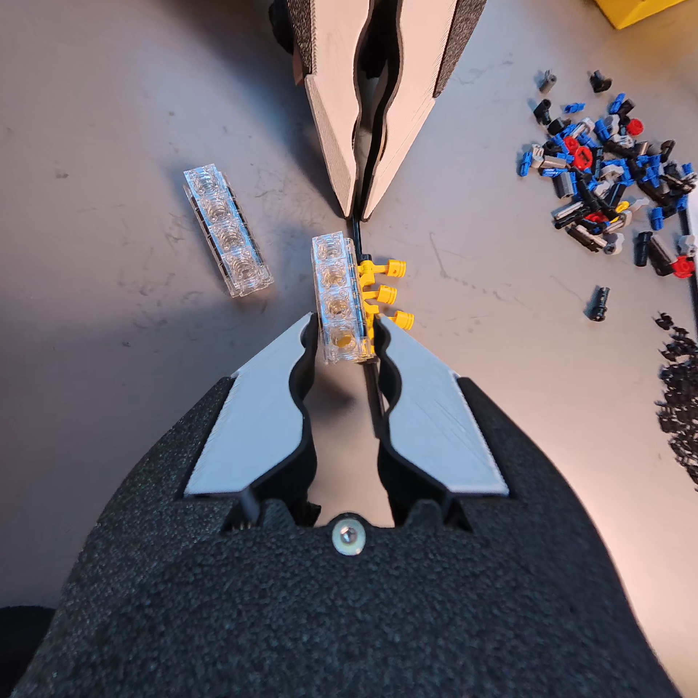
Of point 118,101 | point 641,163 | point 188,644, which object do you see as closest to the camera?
point 188,644

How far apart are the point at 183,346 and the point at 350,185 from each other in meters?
0.125

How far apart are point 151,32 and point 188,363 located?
0.204 meters

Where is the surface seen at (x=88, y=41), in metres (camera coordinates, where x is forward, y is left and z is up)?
(0.171, 0.152, 0.179)

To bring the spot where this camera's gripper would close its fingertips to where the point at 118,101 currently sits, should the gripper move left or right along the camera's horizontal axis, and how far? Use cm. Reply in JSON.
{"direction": "left", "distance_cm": 13.3}

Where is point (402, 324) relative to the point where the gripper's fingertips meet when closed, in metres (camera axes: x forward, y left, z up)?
(0.014, -0.031, -0.001)

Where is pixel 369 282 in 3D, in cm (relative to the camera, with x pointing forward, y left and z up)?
(16.9, -1.2, 3.8)

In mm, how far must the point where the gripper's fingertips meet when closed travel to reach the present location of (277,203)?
86

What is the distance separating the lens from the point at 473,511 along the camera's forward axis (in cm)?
6.0

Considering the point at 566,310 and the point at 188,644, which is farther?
the point at 566,310

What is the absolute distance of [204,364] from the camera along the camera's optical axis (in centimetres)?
15.5

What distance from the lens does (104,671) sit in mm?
38

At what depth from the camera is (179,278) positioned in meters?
0.160

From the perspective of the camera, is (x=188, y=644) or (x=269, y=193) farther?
(x=269, y=193)

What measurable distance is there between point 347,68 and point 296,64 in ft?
0.112

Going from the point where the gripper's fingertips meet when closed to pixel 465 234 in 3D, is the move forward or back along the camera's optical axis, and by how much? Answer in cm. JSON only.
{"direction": "forward", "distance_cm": 3.8}

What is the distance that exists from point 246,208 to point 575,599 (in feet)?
0.654

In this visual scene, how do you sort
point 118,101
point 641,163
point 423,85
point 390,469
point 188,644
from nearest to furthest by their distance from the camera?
point 188,644
point 390,469
point 423,85
point 118,101
point 641,163

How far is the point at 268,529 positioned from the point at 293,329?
0.261 ft

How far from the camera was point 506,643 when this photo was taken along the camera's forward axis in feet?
0.133

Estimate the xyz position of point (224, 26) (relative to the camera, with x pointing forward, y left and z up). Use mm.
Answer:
(186, 79, 205)

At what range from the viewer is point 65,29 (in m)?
0.170

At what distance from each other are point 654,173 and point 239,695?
34.2 cm

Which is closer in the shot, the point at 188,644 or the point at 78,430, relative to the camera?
the point at 188,644

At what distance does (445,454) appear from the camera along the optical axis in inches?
2.79

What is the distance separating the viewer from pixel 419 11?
12.5 centimetres

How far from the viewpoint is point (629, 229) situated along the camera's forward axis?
211 mm
